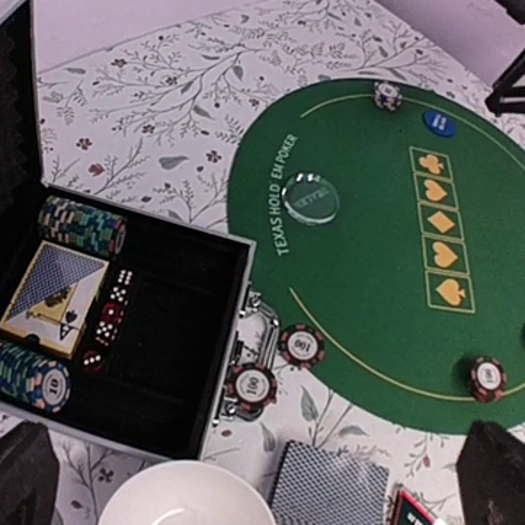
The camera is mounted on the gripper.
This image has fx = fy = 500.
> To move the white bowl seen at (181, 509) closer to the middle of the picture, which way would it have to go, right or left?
Right.
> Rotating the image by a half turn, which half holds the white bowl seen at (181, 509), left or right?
Right.
